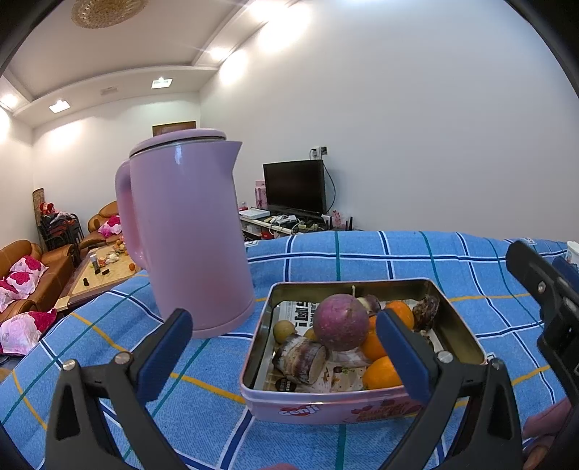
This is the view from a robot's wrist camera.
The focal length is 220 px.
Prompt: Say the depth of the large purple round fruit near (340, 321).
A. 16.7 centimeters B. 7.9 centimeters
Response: A

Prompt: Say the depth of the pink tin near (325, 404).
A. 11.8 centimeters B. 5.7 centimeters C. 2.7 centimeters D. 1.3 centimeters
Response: A

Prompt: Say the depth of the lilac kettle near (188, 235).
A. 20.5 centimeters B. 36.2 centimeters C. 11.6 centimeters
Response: A

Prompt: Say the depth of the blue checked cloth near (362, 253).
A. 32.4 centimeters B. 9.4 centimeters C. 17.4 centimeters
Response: A

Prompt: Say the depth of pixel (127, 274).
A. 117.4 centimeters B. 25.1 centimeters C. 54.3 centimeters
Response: A

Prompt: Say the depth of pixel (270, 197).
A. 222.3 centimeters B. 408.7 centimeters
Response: A

